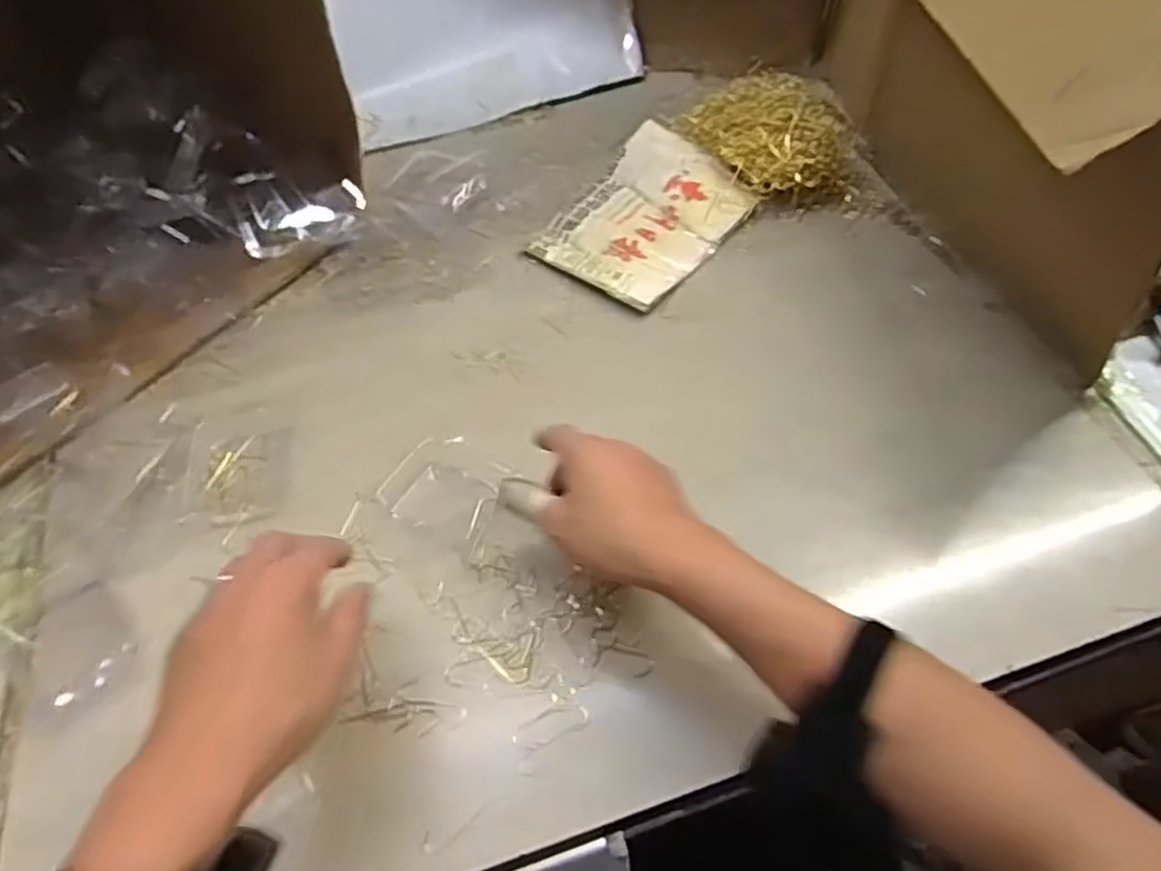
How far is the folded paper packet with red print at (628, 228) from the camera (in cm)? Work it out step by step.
Edges: (711, 156), (588, 285)
Physical size ≈ 16.1 cm
Size in pixels = √((711 - 588)² + (285 - 156)²) = 178 px
Focal length ≈ 750 px
Depth = focal length · physical size / size in pixels = 750 · 16.1 / 178 = 67.8 cm
